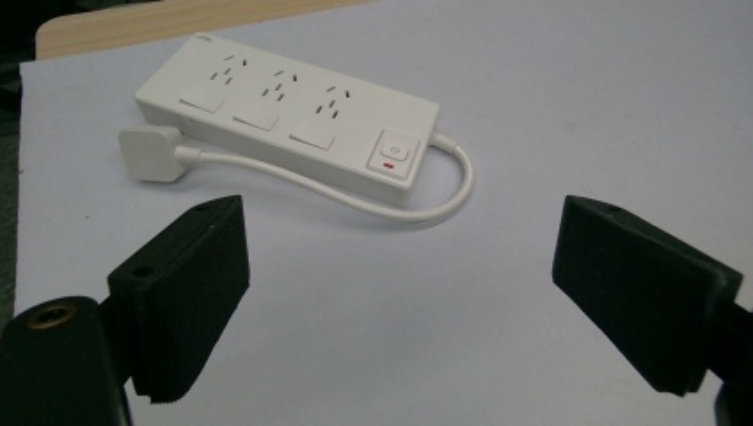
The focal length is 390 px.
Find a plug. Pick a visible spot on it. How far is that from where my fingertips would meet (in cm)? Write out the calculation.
Where the fingertips would meet: pixel (410, 220), depth ≈ 11.2 cm
Plug: pixel (150, 153), depth ≈ 25.3 cm
Forward = object depth − fingertip depth = 25.3 − 11.2 = 14.1 cm
Right of the fingertips ≈ -16.0 cm
Down from the fingertips ≈ -4.2 cm
Distance = √(forward² + right² + down²) = √(14.1² + (-16.0)² + (-4.2)²) = 21.7 cm
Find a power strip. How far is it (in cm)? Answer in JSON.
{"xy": [290, 110], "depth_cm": 28.2}
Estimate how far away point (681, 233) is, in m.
0.278
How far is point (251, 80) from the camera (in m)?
0.295
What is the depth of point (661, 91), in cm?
35.8
